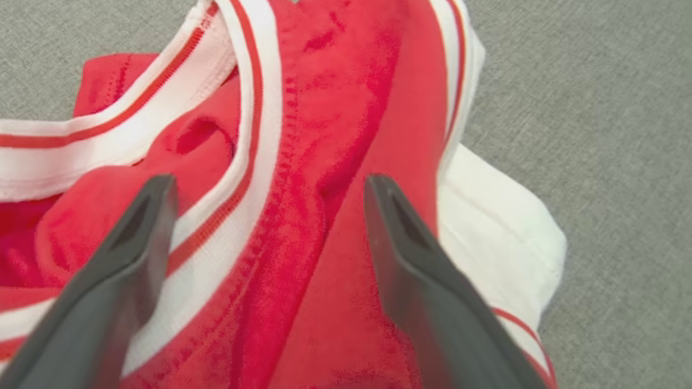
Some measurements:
What's the camera depth reading for the spot at pixel (74, 387)? Measure in centimeters. Digits only.
5.9
How far does the camera sit from the spot at pixel (582, 331)? Measure in centimeters. Digits only.
17.5
Straight-line distance, the spot at pixel (582, 331) to the spot at pixel (457, 317)? Measure in centimeters. Digits only.
12.0
Please give distance of the spot at pixel (74, 387) from the spot at pixel (637, 52). Measure in centimeters. Digits only.
25.4
Tell which is farther away: the spot at pixel (637, 52) or the spot at pixel (33, 198).
spot at pixel (637, 52)
How far away from the viewer does the spot at pixel (457, 317) sit? Measure in centimeters. Digits only.
7.6
What's the length of the vector from the spot at pixel (452, 280) to the spot at pixel (448, 294)? Measure in centimeters. Digits only.
0.3
What's the distance from my viewpoint to the spot at pixel (452, 280)? Measure in centimeters. Digits only.
8.1
